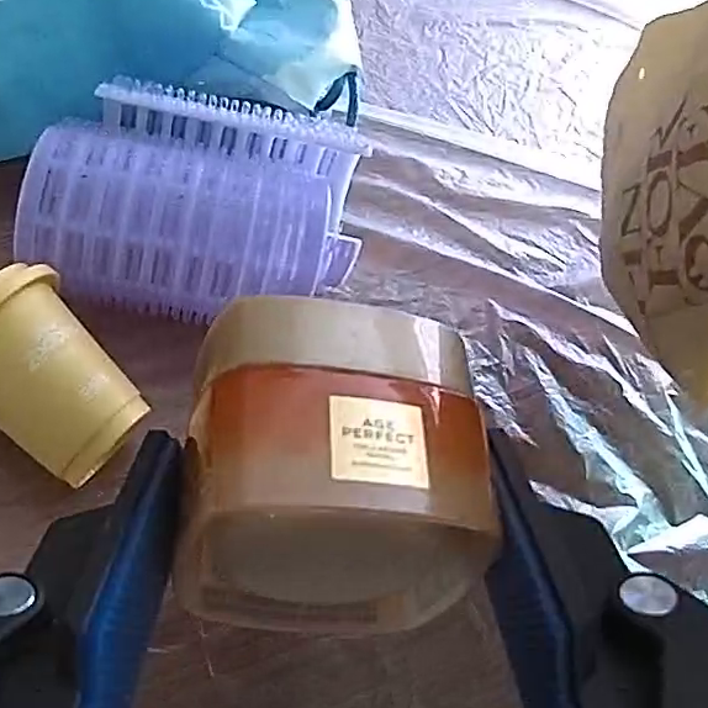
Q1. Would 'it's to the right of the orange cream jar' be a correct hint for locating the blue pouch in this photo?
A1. no

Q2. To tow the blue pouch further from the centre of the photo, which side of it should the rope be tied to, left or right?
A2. left

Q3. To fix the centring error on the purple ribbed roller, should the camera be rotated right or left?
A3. left

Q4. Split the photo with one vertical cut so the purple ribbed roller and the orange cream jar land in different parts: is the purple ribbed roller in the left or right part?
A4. left

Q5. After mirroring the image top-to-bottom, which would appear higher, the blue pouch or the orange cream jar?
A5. the orange cream jar

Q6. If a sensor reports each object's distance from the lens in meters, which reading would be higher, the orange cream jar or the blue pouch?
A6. the blue pouch

